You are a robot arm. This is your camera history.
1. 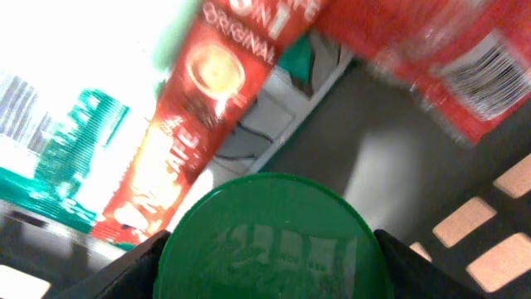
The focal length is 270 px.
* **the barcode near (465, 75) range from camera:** 9.8 centimeters
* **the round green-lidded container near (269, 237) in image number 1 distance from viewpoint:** 7.7 centimeters
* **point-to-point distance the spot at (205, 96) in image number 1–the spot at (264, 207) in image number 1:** 4.3 centimeters
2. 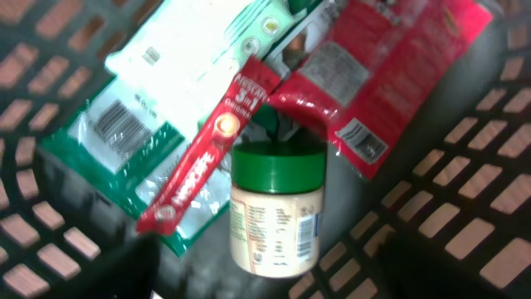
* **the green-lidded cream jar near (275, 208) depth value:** 16.6 centimeters
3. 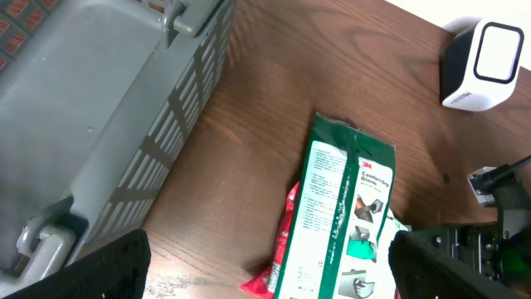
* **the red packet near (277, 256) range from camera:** 32.9 centimeters
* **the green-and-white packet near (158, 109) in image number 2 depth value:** 20.2 centimeters
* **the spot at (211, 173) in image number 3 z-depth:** 37.9 centimeters
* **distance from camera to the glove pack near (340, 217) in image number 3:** 34.9 centimeters
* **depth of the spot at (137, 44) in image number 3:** 39.6 centimeters
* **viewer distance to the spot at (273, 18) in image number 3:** 44.4 centimeters
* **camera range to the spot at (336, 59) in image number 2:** 19.2 centimeters
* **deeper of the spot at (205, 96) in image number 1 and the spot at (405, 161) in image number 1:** the spot at (405, 161) in image number 1
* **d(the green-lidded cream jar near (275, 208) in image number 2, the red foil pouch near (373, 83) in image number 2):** 11.6 centimeters
